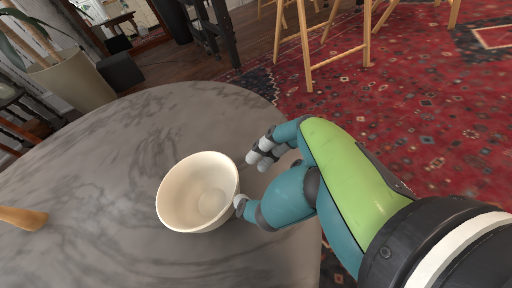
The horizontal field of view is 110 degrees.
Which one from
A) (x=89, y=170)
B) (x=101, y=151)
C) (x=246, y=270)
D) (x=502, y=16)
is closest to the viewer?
(x=246, y=270)

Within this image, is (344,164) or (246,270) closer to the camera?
(344,164)

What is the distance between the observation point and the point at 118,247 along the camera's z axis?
0.873 feet

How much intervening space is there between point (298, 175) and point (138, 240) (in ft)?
0.936

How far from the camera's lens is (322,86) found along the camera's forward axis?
1.099 meters

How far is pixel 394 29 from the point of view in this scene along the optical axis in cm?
134.5

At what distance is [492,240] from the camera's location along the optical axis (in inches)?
1.69

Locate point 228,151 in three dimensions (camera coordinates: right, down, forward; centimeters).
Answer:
(-5.1, 1.4, 33.9)

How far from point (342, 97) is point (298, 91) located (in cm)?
25.0

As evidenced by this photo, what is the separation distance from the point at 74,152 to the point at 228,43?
1037mm

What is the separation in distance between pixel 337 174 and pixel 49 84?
175.5 centimetres

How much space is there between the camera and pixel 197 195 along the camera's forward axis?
0.282 metres

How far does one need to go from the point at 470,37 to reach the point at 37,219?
202.0 cm

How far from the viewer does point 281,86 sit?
1179mm

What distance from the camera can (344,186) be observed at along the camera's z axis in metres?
0.078

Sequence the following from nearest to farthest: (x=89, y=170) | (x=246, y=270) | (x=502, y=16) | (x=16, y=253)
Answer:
(x=246, y=270), (x=16, y=253), (x=89, y=170), (x=502, y=16)

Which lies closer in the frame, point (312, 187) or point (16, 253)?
point (312, 187)

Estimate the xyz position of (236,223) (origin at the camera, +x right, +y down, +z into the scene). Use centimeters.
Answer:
(-2.7, 11.1, 25.5)

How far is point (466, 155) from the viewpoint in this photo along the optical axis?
68.7cm

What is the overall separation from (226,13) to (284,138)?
3.931 ft

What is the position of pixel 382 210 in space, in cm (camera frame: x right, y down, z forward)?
(4.6, 2.4, 6.7)

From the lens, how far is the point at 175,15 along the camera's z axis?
5.838 ft

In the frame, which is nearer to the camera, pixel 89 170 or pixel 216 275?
pixel 216 275
